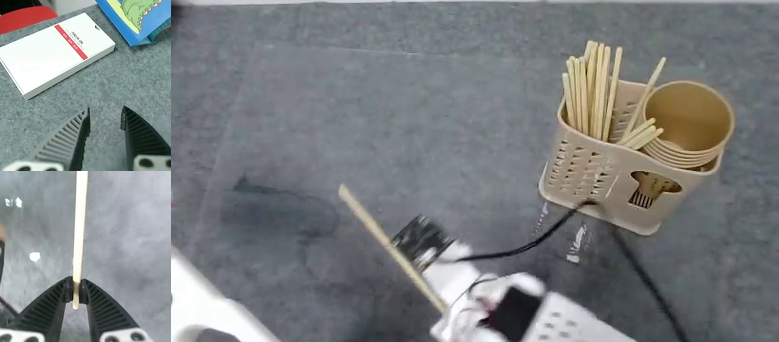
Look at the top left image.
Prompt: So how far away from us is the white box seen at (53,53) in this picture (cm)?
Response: about 26.7 cm

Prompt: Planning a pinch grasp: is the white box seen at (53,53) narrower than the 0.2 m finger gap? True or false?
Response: true

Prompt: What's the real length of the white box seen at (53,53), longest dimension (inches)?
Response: about 7.0 in

